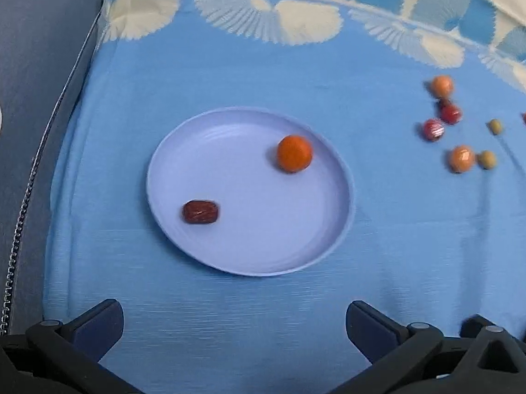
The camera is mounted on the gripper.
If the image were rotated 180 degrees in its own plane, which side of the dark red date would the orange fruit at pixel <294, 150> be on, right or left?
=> Left
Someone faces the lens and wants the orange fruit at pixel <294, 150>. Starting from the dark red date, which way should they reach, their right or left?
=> Left
